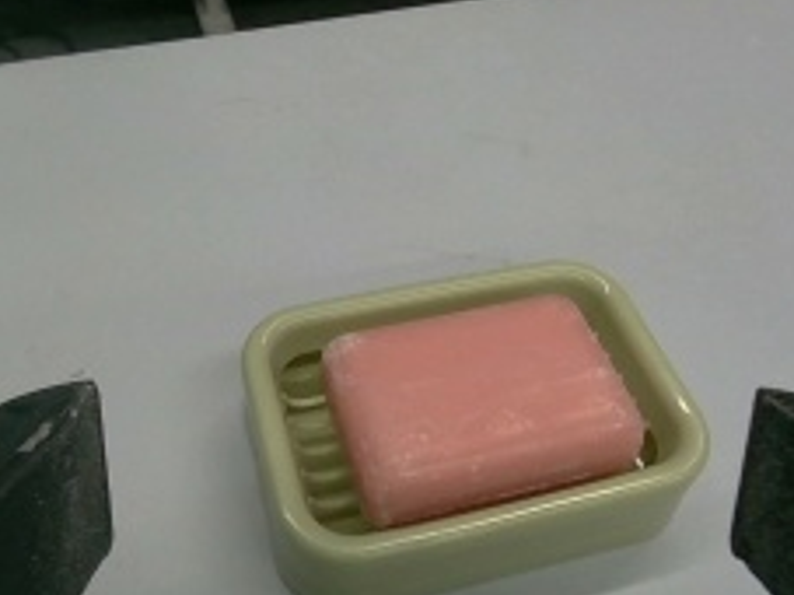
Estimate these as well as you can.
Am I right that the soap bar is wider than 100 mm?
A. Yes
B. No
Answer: B.
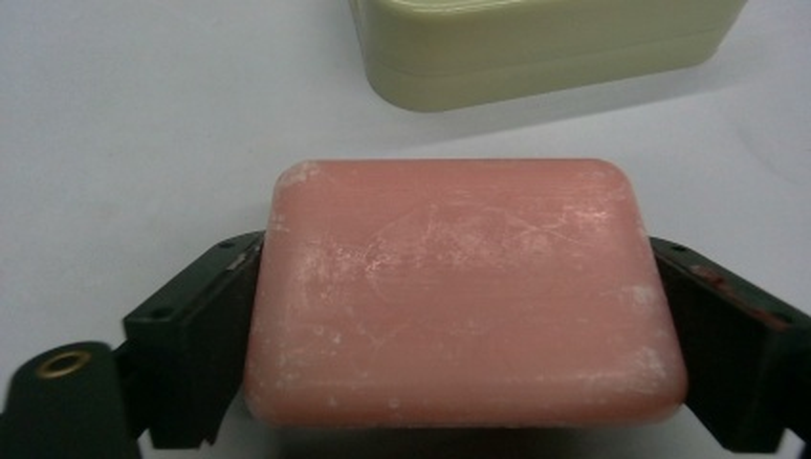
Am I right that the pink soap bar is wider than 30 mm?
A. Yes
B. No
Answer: A.
